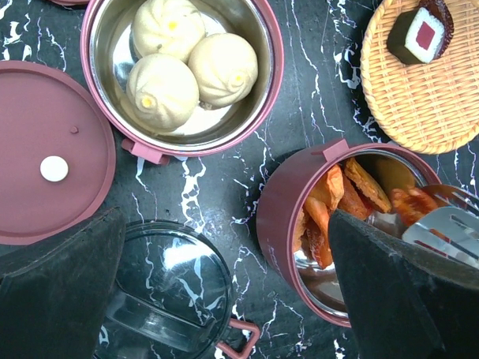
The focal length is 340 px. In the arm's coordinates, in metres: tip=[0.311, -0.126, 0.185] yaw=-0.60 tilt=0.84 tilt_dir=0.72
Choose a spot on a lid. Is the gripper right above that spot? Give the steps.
Lid: pixel (14, 147)
Where the gripper would land: (177, 179)
Error right in the image ≈ -0.132 m
Error up in the image ≈ 0.028 m
Image right, in the arm's axes = (cos(yaw), sin(yaw)) = (cos(-0.60), sin(-0.60)) = (0.825, -0.565)
Image up, in the arm's axes = (-sin(yaw), cos(yaw)) = (0.565, 0.825)
Move = error right × image right + error up × image up = -0.132 × (0.825, -0.565) + 0.028 × (0.565, 0.825) = (-0.093, 0.098) m
Goal = tip + move = (0.311, -0.126) + (-0.093, 0.098) = (0.218, -0.028) m
Distance to move = √((-0.093)² + 0.098²) = 0.135 m
Lined up (within 0.02 m)? 0.135 ≥ 0.02, so no
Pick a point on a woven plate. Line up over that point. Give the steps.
Woven plate: pixel (432, 100)
Where the gripper would land: (177, 179)
Error right in the image ≈ 0.271 m
Error up in the image ≈ 0.081 m
Image right, in the arm's axes = (cos(yaw), sin(yaw)) = (cos(-0.60), sin(-0.60)) = (0.825, -0.565)
Image up, in the arm's axes = (-sin(yaw), cos(yaw)) = (0.565, 0.825)
Move = error right × image right + error up × image up = 0.271 × (0.825, -0.565) + 0.081 × (0.565, 0.825) = (0.269, -0.086) m
Goal = tip + move = (0.311, -0.126) + (0.269, -0.086) = (0.580, -0.212) m
Distance to move = √(0.269² + (-0.086)²) = 0.282 m
Lined up already (within 0.02 m)? 0.282 ≥ 0.02, so no
